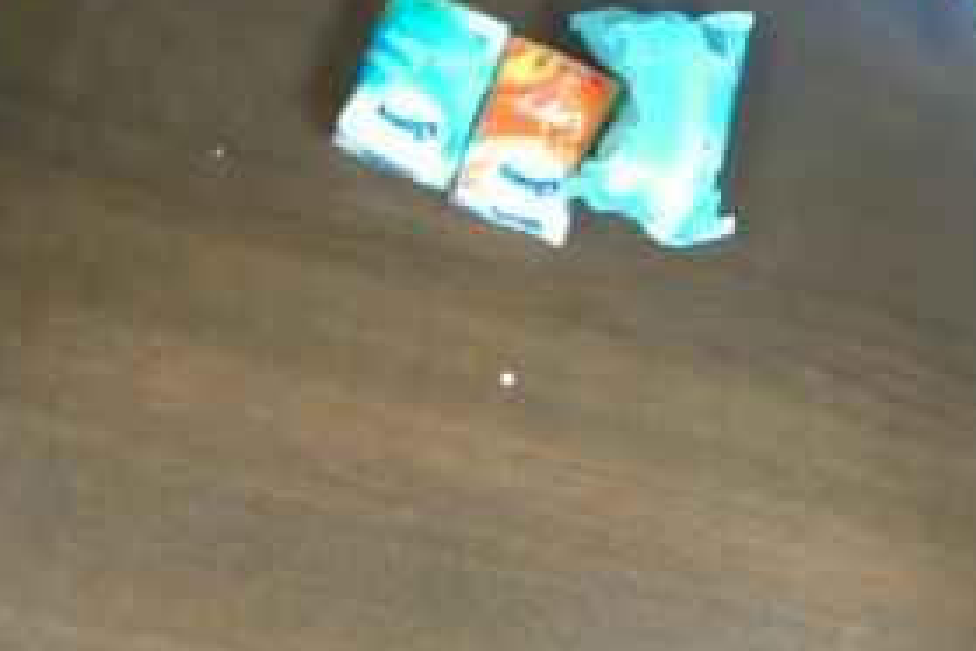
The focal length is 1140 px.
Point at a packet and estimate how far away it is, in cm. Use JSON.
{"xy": [550, 99], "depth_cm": 46.9}
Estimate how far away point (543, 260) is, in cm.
49.0
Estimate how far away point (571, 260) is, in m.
0.492
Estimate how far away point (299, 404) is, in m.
0.454
